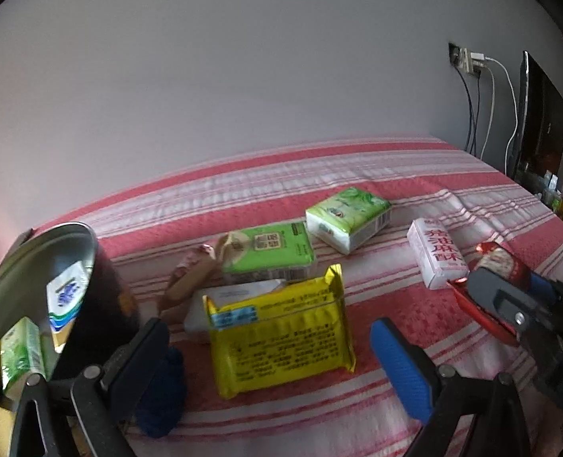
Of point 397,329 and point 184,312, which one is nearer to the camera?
point 397,329

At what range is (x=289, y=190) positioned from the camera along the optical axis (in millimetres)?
309

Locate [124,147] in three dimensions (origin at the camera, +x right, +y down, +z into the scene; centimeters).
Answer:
(-30.0, -16.5, 38.3)

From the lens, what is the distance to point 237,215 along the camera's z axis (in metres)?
0.272

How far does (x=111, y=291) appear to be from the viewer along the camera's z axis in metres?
0.128

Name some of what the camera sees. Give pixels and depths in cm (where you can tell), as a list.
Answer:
- round tin (16, 281)
- yellow packet (279, 336): 11.3 cm

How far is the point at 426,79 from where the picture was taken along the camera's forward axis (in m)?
0.459

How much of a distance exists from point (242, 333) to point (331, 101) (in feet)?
1.586

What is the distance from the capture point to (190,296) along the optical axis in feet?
0.483

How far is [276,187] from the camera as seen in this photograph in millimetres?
320

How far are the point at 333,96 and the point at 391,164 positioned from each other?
200 mm

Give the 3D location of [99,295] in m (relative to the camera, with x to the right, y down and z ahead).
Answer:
(-0.108, 0.038, 0.111)

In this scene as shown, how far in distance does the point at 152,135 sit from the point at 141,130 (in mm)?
24

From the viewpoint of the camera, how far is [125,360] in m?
0.063

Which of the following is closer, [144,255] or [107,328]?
[107,328]

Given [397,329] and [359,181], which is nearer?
[397,329]

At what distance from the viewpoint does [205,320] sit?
13.4 cm

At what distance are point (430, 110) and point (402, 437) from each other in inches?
27.40
